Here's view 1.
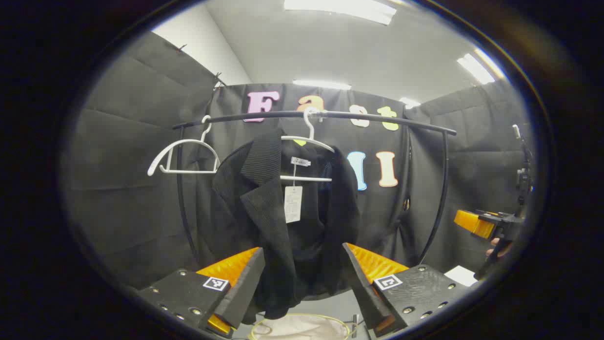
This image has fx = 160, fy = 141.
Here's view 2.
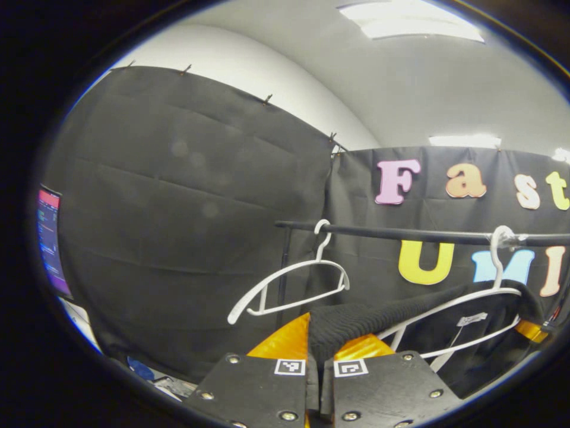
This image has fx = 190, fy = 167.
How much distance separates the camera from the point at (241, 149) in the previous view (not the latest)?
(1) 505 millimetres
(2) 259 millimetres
(2) 259 millimetres
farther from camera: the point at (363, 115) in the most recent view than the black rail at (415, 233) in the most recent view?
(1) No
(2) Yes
(2) Yes
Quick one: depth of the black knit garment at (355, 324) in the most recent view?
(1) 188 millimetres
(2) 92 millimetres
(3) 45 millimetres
(2) 92 millimetres
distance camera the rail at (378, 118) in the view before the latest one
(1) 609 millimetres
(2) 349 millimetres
(2) 349 millimetres
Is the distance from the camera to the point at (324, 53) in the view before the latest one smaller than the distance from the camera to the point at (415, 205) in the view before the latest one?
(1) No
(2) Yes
(1) No
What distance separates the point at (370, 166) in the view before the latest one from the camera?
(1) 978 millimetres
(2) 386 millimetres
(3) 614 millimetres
(1) 978 millimetres
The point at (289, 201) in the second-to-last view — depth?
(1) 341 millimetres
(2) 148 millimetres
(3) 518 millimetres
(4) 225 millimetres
(1) 341 millimetres
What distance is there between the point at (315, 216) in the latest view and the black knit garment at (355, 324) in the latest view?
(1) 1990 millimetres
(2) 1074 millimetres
(2) 1074 millimetres
